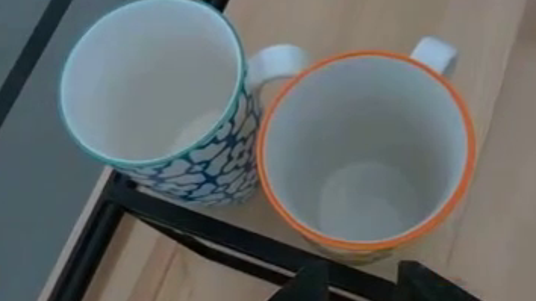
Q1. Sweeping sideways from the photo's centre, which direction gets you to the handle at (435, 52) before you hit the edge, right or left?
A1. right

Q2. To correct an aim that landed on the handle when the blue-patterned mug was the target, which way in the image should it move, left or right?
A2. left

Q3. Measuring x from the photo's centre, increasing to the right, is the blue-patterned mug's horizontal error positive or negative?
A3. negative

